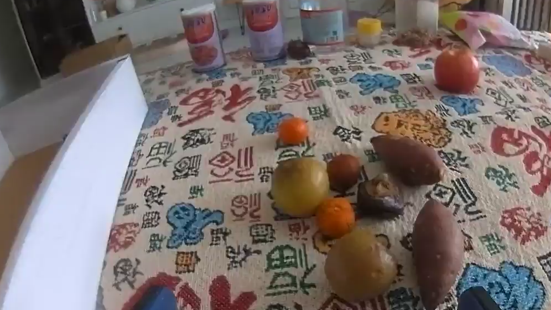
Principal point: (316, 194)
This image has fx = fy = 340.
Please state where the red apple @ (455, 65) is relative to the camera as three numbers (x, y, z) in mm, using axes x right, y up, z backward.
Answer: (193, 172, -418)
